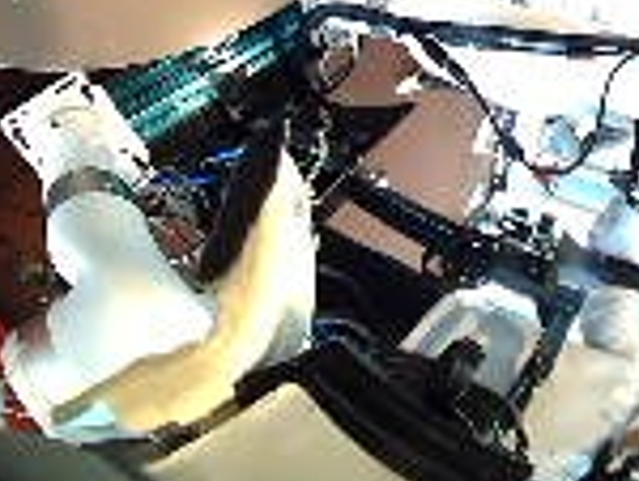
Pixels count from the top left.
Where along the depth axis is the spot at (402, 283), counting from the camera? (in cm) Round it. ~82 centimetres
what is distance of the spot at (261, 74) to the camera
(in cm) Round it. ~46 centimetres
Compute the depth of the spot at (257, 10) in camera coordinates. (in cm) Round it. ~31 centimetres
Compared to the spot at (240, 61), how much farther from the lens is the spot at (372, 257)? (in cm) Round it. ~46 centimetres
